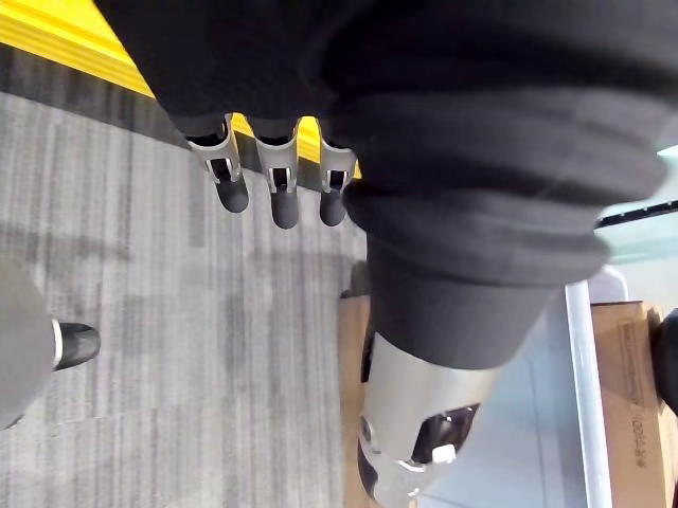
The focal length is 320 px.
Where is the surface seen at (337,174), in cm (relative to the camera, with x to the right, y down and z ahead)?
(-0.4, -4.3, 15.2)

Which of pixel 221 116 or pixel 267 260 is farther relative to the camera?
pixel 267 260

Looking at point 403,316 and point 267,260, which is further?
point 267,260

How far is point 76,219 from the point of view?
0.489 metres

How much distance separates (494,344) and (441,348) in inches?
0.43

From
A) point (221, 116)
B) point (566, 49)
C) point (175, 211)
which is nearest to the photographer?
point (566, 49)

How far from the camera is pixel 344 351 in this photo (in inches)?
30.51

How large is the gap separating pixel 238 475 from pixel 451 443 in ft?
2.112

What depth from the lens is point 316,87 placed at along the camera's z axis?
0.061 metres

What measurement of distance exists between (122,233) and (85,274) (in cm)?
8.2

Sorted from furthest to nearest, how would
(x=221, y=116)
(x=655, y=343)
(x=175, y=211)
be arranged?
(x=175, y=211) → (x=655, y=343) → (x=221, y=116)

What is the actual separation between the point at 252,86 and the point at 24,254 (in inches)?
22.35

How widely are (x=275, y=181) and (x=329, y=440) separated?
0.694m

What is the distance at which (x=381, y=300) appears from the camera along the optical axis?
2.97 inches

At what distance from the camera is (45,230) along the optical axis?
1.520 ft

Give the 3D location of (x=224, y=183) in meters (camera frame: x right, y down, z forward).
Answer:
(-0.062, -0.041, 0.162)

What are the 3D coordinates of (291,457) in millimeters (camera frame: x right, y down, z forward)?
(-110, 391, 649)

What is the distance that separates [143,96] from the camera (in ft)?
1.886

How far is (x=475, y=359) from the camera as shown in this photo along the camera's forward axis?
70 mm

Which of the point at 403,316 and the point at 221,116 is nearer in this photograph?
the point at 403,316

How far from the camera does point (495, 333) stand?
66mm

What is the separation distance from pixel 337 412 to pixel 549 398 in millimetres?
436

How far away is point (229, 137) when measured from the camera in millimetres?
125
